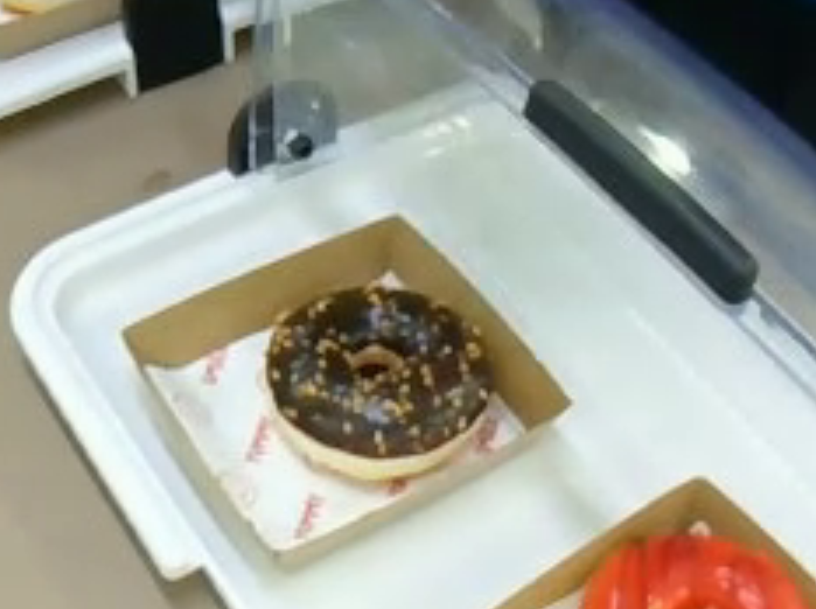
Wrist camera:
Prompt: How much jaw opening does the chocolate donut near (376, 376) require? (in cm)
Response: 8.8 cm

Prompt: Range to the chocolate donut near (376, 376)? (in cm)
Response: 51.1 cm

